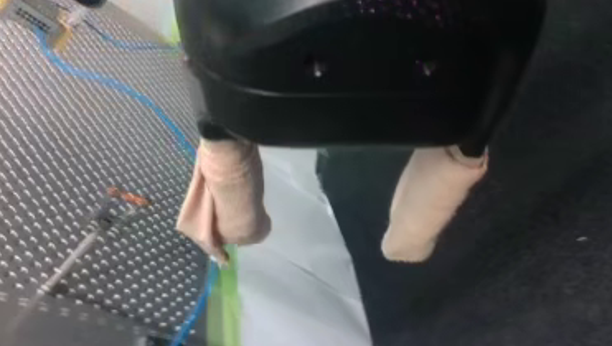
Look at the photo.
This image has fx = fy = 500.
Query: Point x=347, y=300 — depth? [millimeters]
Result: 891 mm
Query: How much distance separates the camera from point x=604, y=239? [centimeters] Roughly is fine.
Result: 63 cm
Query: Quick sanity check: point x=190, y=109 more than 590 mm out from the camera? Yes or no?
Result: Yes
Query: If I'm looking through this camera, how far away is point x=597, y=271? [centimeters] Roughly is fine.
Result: 62 cm
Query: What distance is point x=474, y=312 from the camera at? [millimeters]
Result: 732 mm
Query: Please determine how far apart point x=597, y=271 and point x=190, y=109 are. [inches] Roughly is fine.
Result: 27 in
